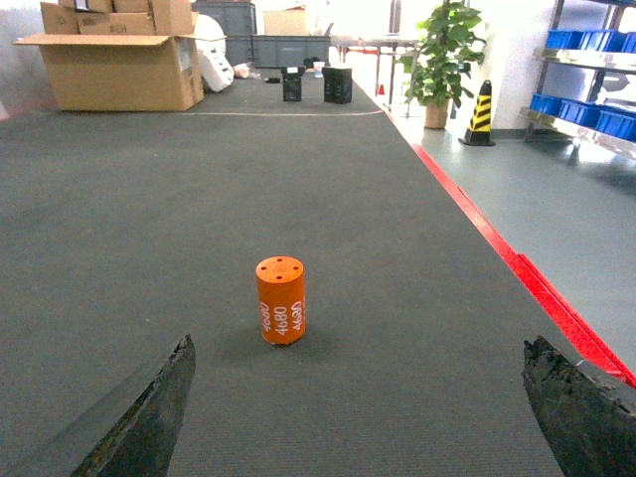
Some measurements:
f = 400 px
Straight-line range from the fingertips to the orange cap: 27 centimetres.
